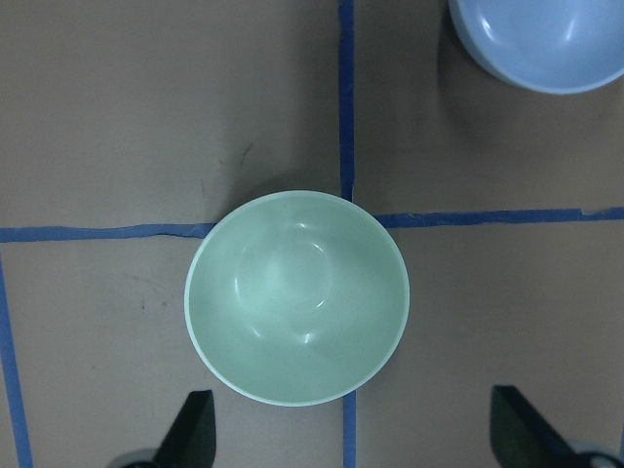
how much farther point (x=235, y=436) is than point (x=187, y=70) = 55mm
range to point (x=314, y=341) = 319mm
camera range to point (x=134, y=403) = 333mm
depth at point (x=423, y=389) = 354mm
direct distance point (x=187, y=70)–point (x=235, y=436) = 267mm
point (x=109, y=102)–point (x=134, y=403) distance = 213mm
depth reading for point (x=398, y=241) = 329mm
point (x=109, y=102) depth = 292mm
